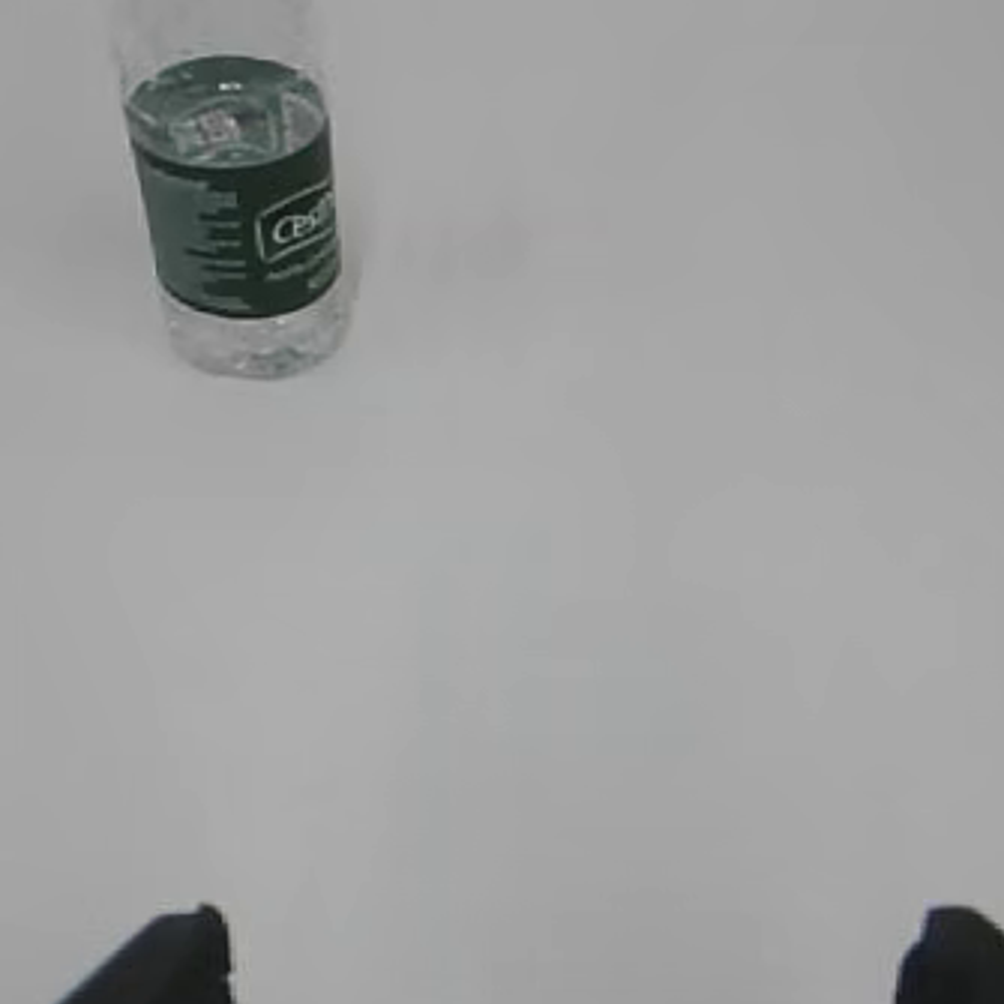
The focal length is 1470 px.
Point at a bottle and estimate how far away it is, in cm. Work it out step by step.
Pixel: (229, 196)
Edge pixels: (141, 191), (334, 165)
Apparent span = sqrt((334 - 141)^2 + (191 - 165)^2) = 195 px
Actual span: about 5.6 cm
Distance from the camera = focal length * actual span / apparent span = 1470 * 5.6 / 195 = 42.2 cm
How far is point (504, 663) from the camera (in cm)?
41.8
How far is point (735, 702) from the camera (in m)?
0.414
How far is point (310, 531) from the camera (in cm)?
44.4
